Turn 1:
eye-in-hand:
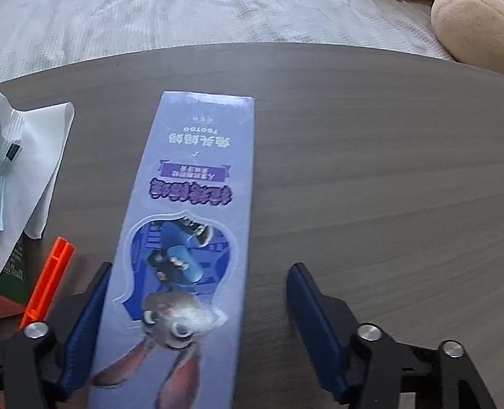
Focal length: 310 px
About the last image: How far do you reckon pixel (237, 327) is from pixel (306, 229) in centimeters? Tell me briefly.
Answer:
The distance separating pixel (237, 327) and pixel (306, 229) is roughly 6.5 cm.
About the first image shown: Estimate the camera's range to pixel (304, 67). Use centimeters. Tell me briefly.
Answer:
From the lens, pixel (304, 67) is about 19.9 cm away.
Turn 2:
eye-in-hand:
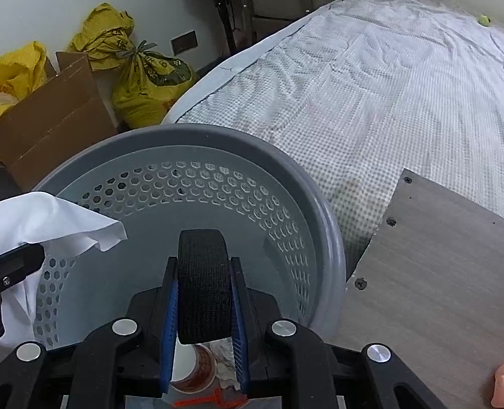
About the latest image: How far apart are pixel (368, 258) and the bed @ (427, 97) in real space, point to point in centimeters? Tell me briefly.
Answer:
The vector from pixel (368, 258) to the bed @ (427, 97) has a length of 43.0 cm.
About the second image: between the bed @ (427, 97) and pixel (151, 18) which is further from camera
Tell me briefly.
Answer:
Of the two, the bed @ (427, 97) and pixel (151, 18), the farther is pixel (151, 18).
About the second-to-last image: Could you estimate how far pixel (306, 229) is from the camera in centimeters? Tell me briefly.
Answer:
Seen from the camera, pixel (306, 229) lies at a depth of 14.1 cm.
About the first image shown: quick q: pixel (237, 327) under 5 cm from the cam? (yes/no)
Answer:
No
